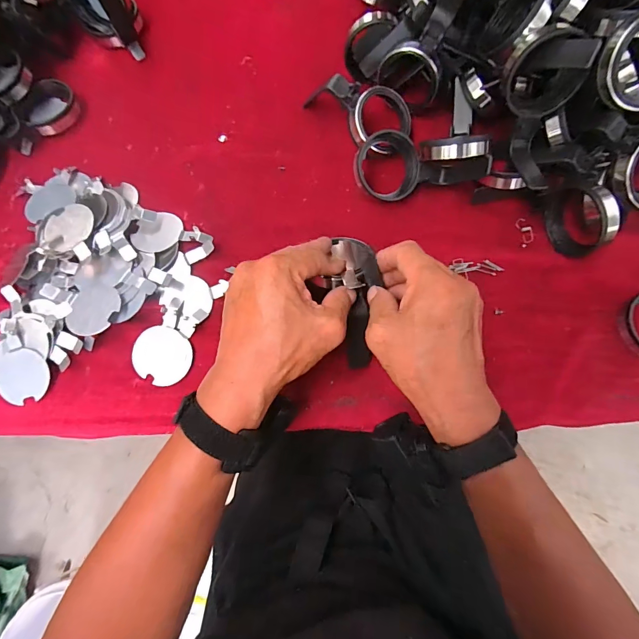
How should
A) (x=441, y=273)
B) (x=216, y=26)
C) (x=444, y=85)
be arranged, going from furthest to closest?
(x=216, y=26)
(x=444, y=85)
(x=441, y=273)

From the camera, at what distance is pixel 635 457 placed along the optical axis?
3.376ft

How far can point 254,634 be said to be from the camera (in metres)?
0.356

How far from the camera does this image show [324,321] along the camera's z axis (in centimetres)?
28.0

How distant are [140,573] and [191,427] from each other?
0.323ft

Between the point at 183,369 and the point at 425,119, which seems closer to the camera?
the point at 183,369

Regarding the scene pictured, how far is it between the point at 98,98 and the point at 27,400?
0.374 m

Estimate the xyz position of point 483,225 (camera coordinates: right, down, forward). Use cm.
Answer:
(18.2, -10.4, 41.1)

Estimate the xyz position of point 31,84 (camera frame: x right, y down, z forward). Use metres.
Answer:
(-0.353, -0.289, 0.457)

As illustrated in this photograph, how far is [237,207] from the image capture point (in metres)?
0.427

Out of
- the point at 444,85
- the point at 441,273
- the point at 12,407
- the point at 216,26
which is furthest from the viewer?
the point at 216,26

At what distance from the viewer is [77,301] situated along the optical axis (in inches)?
15.14

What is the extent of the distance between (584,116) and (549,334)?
0.702ft

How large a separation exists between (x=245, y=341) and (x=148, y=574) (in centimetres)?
17.0

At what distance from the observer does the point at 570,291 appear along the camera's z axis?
38.7 cm

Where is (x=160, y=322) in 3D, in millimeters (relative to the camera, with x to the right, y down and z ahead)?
(-165, 2, 389)

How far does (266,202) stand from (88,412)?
0.288 meters

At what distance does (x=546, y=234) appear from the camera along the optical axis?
408 millimetres

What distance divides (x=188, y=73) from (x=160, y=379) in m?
0.396

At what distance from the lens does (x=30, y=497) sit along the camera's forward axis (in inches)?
42.35

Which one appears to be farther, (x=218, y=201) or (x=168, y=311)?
(x=218, y=201)

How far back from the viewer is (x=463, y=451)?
0.870 feet
